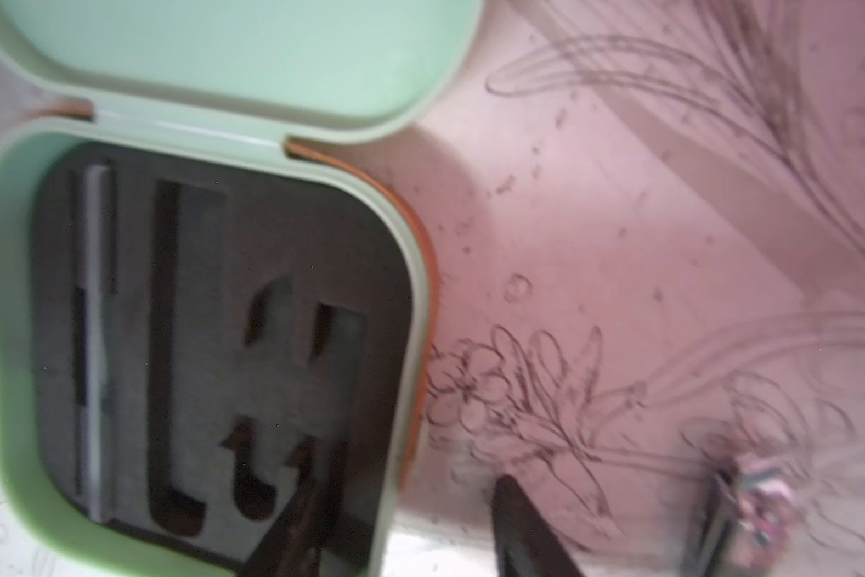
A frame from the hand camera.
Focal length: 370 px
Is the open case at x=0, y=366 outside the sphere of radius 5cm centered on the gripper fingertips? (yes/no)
Yes
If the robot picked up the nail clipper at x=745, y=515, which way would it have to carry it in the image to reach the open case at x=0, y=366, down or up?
Up
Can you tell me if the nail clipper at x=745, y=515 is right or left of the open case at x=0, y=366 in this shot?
Right
